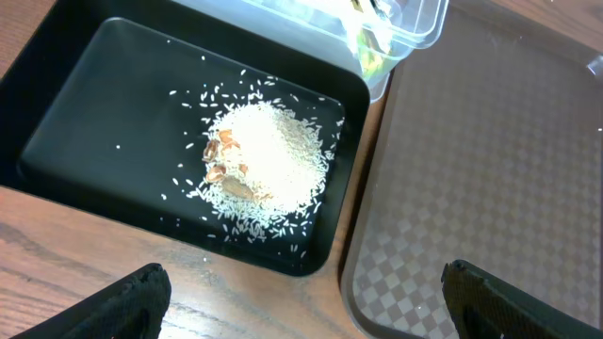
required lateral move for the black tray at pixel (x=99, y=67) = left
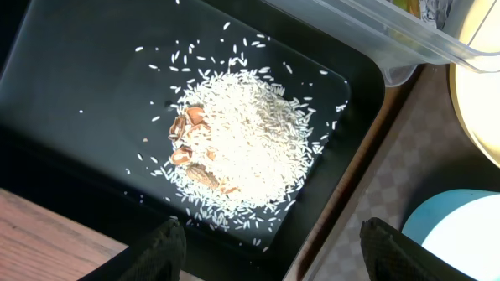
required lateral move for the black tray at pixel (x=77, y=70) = left
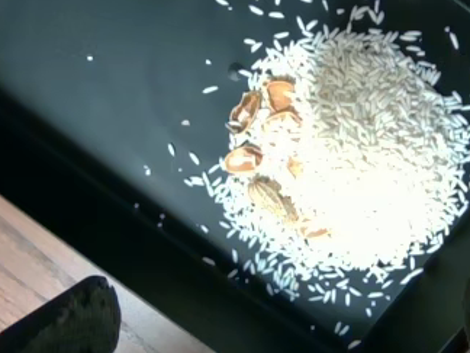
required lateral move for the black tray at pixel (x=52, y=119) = left
